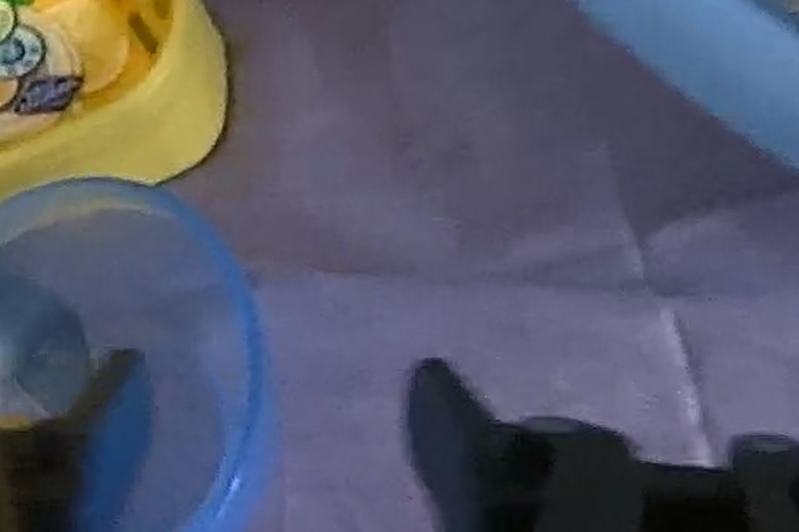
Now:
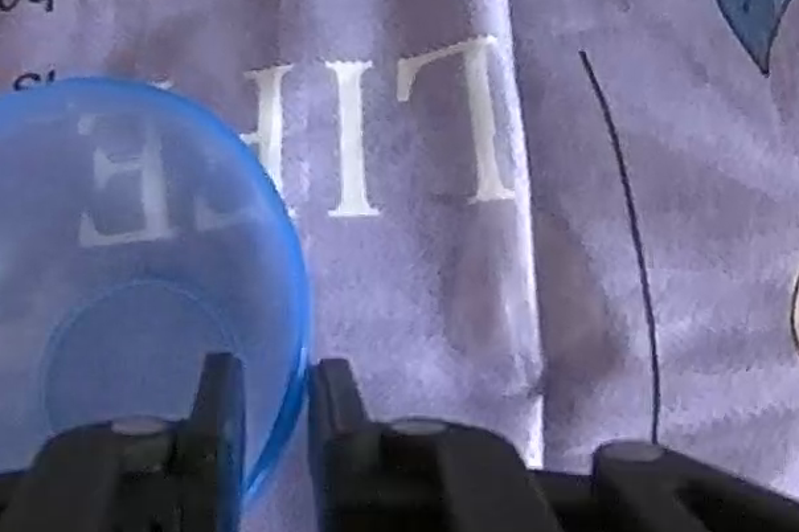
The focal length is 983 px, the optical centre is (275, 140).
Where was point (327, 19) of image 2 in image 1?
out of view
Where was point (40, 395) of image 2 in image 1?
out of view
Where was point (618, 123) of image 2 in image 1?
out of view
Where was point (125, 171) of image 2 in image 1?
out of view
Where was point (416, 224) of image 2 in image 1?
out of view
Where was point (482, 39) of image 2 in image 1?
out of view
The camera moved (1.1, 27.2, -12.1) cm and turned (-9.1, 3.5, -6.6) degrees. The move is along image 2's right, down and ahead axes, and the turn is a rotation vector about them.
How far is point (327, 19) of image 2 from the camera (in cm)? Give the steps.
In image 1: out of view, so can't triangulate
Estimated depth ≈ 23.3 cm
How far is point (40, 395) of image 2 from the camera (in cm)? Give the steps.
In image 1: out of view, so can't triangulate
Estimated depth ≈ 18.3 cm
